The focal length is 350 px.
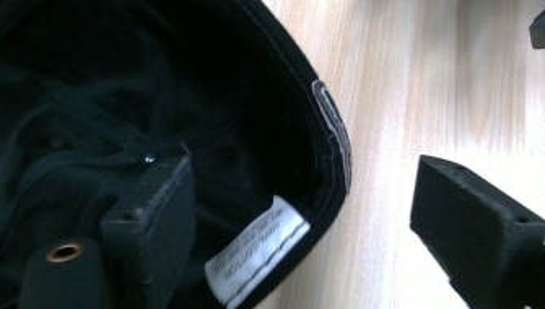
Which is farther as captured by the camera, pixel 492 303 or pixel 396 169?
pixel 396 169

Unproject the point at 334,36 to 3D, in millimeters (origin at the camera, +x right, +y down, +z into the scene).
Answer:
(40, -76, 229)

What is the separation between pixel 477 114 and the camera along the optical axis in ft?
0.655

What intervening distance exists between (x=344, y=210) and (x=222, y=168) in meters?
0.071

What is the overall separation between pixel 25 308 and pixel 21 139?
0.580 ft

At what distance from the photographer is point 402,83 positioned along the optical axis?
21.1 cm

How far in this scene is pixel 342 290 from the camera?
0.171m

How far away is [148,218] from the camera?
0.071m

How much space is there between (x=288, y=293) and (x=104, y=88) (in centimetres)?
15.1

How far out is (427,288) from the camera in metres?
0.168

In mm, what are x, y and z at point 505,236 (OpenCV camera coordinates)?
(45, 16, 68)

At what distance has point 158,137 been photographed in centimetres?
20.5

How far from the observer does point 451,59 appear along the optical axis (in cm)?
21.5

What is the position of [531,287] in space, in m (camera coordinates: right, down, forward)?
(0.051, 0.026, 0.069)

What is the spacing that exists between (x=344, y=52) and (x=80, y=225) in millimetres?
184

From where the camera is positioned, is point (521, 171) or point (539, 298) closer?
point (539, 298)

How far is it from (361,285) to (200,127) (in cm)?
12.1

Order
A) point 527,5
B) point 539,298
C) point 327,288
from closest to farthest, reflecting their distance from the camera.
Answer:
point 539,298, point 327,288, point 527,5

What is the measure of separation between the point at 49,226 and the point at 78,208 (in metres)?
0.018

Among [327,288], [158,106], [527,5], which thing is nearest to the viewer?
[327,288]

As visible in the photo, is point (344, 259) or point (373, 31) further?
point (373, 31)

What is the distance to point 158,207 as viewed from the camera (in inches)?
3.00

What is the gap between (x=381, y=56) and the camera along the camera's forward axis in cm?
22.0
